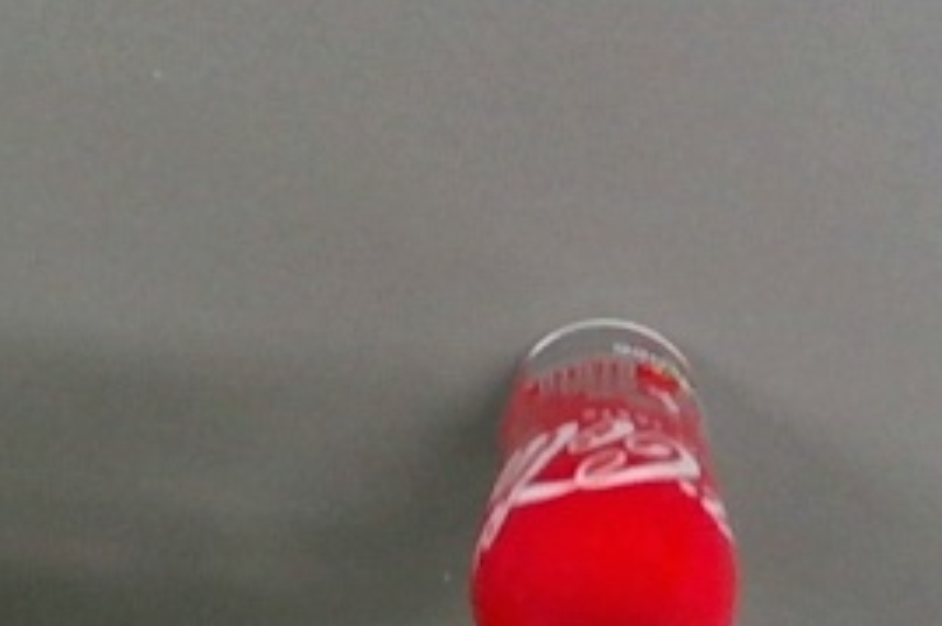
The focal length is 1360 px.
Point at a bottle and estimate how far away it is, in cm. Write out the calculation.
Pixel: (607, 550)
Edges: (474, 617), (733, 617)
Span in pixels = 733 - 474 = 259 px
Real span: about 4.7 cm
Distance = focal length * real span / span in pixels = 1360 * 4.7 / 259 = 24.7 cm
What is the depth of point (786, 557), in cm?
37.4
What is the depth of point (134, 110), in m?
0.342
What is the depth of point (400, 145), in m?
0.343
